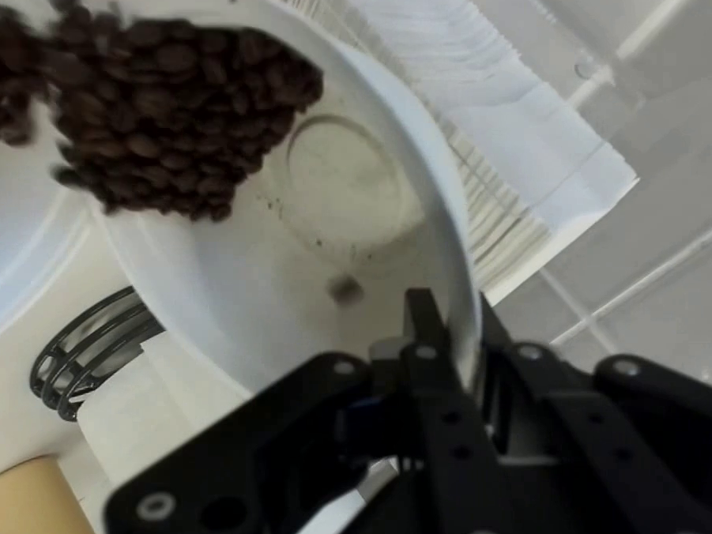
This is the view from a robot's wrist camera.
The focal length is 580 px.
Depth to pixel 345,370, please. Answer in millimeters.
=> about 118 mm
How far from the camera would you say pixel 580,267 is? Answer in millimeters.
=> about 386 mm
Relative to the camera, is pixel 47,367 farther off than pixel 79,269? Return a boolean.
=> true
